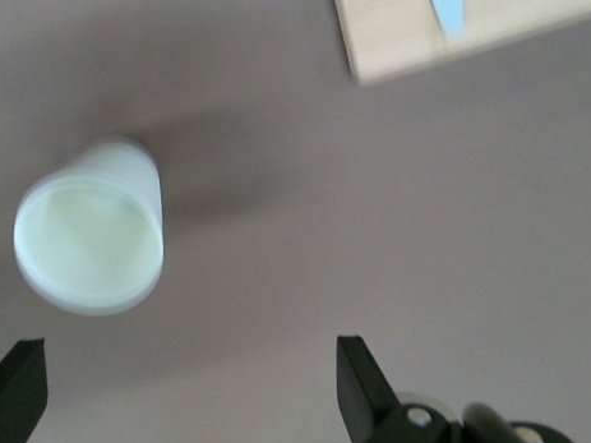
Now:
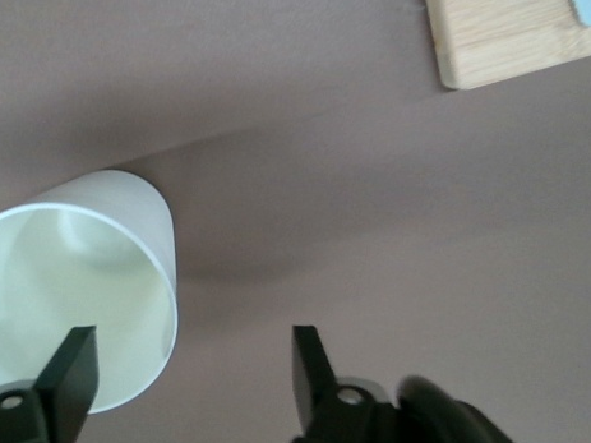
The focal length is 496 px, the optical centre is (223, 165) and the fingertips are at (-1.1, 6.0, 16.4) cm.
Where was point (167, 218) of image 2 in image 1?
[155, 176]
